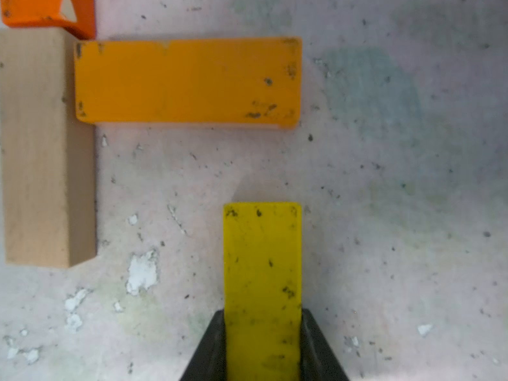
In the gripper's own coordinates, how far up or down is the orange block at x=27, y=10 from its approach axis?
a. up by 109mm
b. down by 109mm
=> a
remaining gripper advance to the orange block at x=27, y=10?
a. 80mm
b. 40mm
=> b
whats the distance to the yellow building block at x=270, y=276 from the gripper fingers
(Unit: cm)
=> 3.1cm
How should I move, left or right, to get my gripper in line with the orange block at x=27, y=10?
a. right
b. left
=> b
